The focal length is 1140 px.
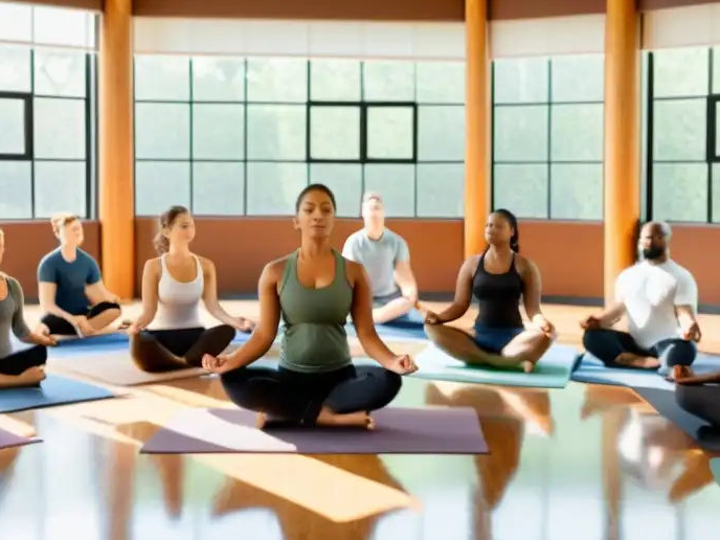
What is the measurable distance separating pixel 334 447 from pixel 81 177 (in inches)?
238

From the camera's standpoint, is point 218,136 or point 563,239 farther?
point 218,136

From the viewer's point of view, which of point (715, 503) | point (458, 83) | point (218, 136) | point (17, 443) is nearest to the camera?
point (715, 503)

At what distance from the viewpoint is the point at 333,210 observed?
4926 mm

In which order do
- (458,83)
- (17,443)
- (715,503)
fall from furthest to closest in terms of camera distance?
(458,83) → (17,443) → (715,503)

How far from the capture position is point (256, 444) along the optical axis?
464 centimetres

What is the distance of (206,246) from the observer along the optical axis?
33.6ft

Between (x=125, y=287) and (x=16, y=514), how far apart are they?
6327mm

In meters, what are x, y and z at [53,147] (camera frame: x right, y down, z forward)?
(-2.59, -1.04, 9.72)

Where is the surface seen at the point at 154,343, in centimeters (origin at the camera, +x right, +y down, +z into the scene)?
(-114, 41, 636)

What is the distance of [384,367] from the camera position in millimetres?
4870

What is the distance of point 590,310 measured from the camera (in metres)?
9.42

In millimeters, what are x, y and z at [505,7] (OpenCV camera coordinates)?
(1248, -2242, 9733)

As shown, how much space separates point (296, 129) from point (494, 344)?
4.68 m

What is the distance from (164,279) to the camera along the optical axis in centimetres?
638

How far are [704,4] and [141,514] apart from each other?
6810 millimetres

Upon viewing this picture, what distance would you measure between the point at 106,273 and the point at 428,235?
2.82 metres

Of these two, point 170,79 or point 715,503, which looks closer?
point 715,503

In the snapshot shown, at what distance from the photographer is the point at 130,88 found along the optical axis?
32.0 ft

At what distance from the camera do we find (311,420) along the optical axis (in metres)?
4.94

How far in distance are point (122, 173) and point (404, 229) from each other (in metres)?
2.49

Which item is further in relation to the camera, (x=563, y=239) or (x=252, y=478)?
(x=563, y=239)

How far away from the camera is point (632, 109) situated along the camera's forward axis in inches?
358
